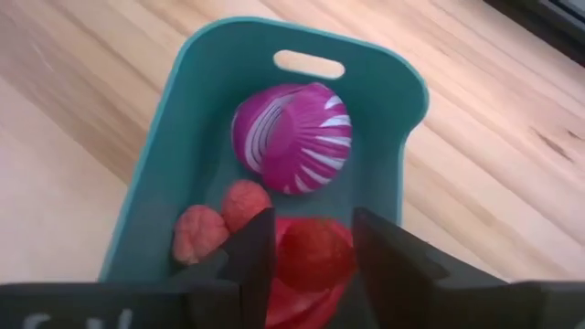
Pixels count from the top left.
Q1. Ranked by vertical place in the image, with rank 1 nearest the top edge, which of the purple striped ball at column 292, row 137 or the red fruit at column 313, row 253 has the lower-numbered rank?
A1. the purple striped ball

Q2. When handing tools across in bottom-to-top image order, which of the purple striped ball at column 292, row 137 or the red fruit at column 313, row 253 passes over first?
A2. the red fruit

